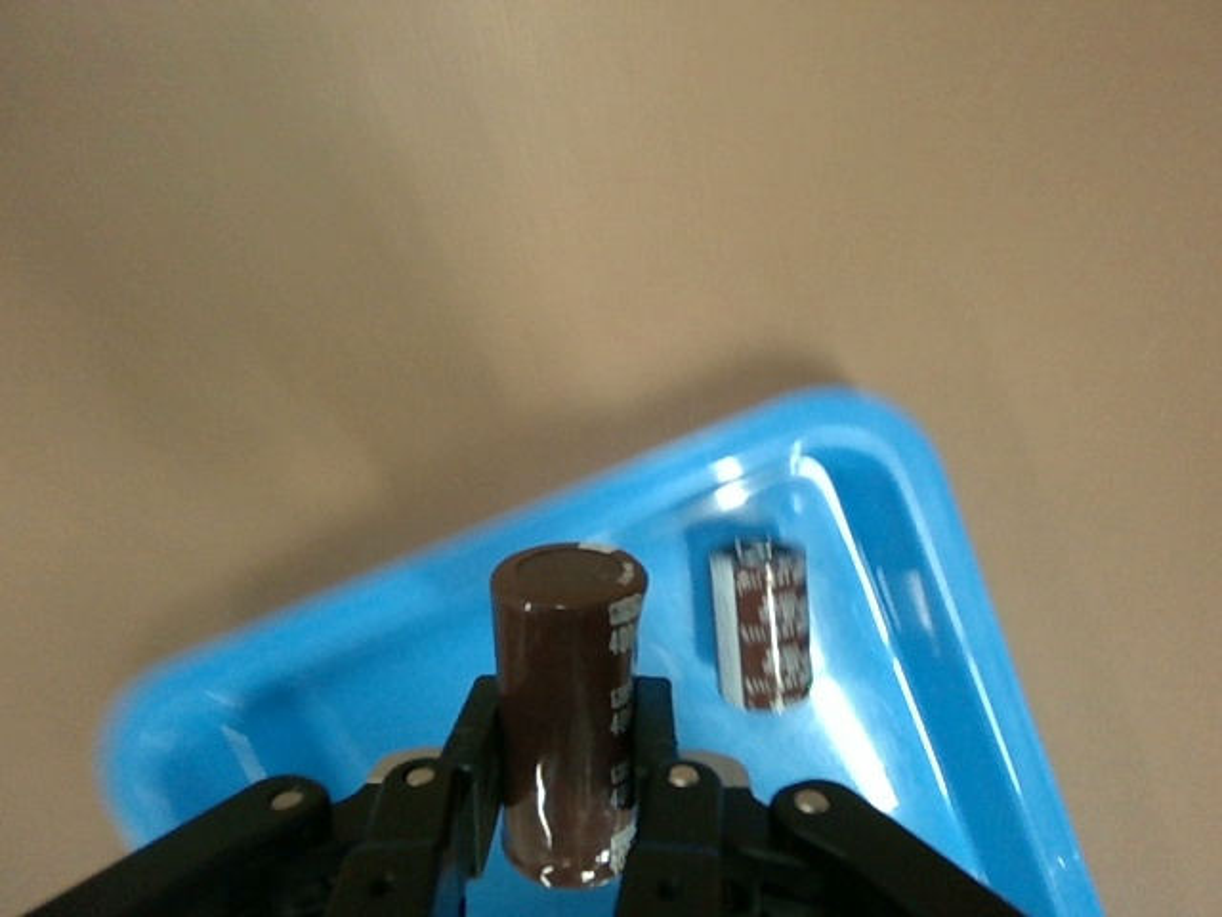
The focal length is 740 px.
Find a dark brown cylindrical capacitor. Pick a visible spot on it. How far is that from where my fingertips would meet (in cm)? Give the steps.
Where the fingertips would meet: at (570, 746), depth ≈ 16.4 cm
Dark brown cylindrical capacitor: at (566, 600), depth ≈ 12.7 cm
Ahead = object depth - fingertip depth = 12.7 - 16.4 = -3.7 cm
Right of the fingertips ≈ 0.2 cm
Down from the fingertips ≈ -3.9 cm
Total distance = √(ahead² + right² + down²) = √((-3.7)² + 0.2² + (-3.9)²) = 5.4 cm
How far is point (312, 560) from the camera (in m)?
0.238
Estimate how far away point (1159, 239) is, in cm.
23.6
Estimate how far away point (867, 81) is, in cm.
22.5
